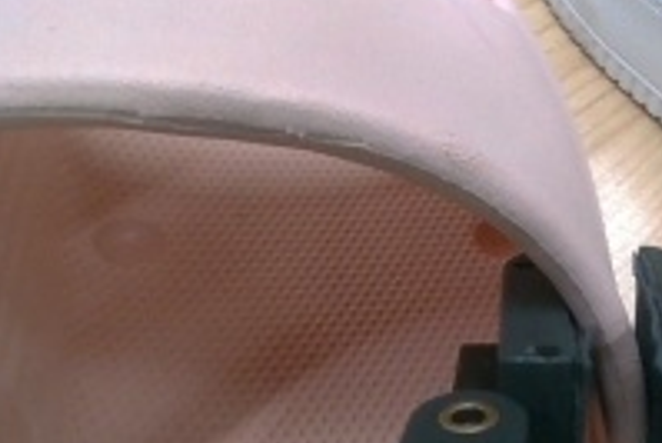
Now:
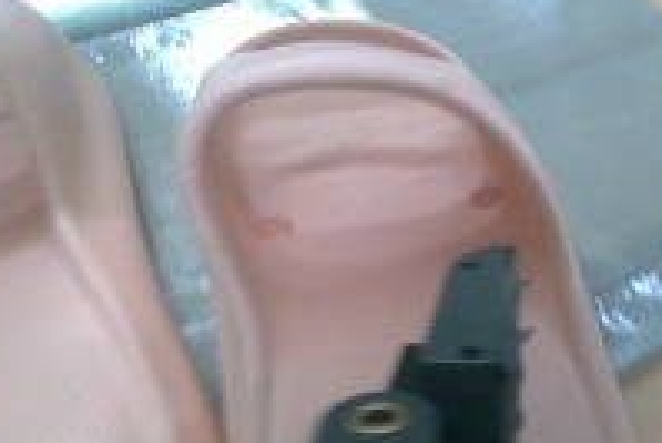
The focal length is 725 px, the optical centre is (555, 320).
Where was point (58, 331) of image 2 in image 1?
out of view
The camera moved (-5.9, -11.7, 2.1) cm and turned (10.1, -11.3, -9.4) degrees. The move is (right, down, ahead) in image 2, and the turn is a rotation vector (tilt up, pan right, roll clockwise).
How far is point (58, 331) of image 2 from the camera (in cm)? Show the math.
Same point in image 1: out of view, so can't triangulate
Depth ≈ 17.6 cm
